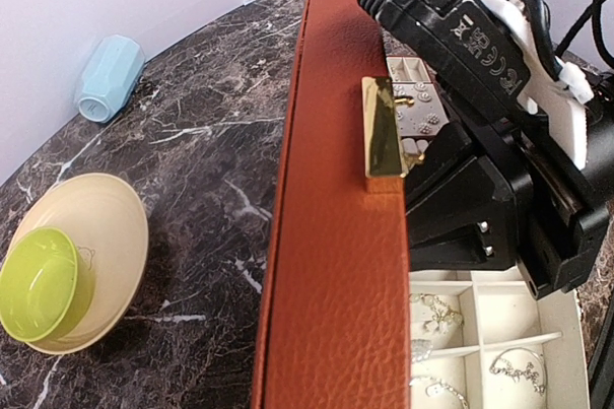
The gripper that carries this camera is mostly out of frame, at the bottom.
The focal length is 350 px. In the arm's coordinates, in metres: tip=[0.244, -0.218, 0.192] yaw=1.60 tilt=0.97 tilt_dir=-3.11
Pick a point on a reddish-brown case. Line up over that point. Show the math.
Reddish-brown case: at (330, 388)
Spot straight below the gripper: (324, 395)
Gap right in the image ≈ 0.001 m
Gap up in the image ≈ 0.000 m
Image right, in the arm's axes = (cos(yaw), sin(yaw)) = (cos(1.60), sin(1.60)) = (-0.029, 1.000)
Image up, in the arm's axes = (-sin(yaw), cos(yaw)) = (-1.000, -0.029)
Move = gap right × image right + gap up × image up = 0.001 × (-0.029, 1.000) + 0.000 × (-1.000, -0.029) = (0.000, 0.001) m
Goal = tip + move = (0.244, -0.218) + (0.000, 0.001) = (0.244, -0.217) m
Distance to move = √(0.000² + 0.001²) = 0.001 m
Lined up before the move (within 0.02 m)? 0.001 < 0.02, so yes
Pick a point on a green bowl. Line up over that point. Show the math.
Green bowl: at (46, 278)
Spot straight below the gripper: (324, 395)
Gap right in the image ≈ -0.283 m
Gap up in the image ≈ 0.087 m
Image right, in the arm's axes = (cos(yaw), sin(yaw)) = (cos(1.60), sin(1.60)) = (-0.029, 1.000)
Image up, in the arm's axes = (-sin(yaw), cos(yaw)) = (-1.000, -0.029)
Move = gap right × image right + gap up × image up = -0.283 × (-0.029, 1.000) + 0.087 × (-1.000, -0.029) = (-0.079, -0.286) m
Goal = tip + move = (0.244, -0.218) + (-0.079, -0.286) = (0.165, -0.504) m
Distance to move = √((-0.079)² + (-0.286)²) = 0.297 m
Lined up before the move (within 0.02 m)? 0.297 ≥ 0.02, so no
